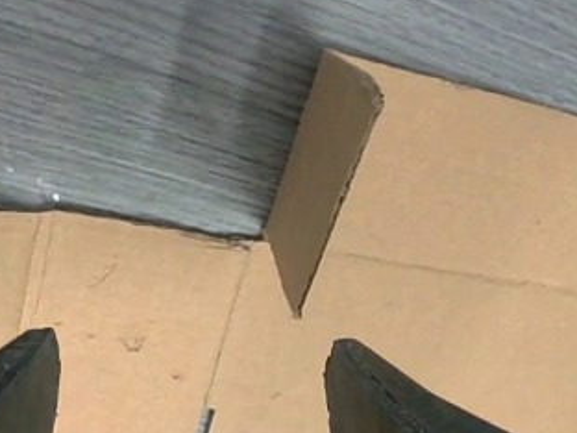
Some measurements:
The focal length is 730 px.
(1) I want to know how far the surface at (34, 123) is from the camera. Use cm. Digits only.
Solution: 18.5
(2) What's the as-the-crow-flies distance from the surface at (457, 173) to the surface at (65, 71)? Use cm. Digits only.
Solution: 12.5
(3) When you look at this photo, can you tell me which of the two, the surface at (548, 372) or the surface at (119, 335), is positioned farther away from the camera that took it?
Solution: surface at (548, 372)
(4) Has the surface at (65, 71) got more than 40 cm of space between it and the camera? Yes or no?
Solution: No.
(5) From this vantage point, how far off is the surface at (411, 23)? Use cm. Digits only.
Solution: 21.5
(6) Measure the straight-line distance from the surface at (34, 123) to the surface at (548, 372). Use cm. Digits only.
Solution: 20.9
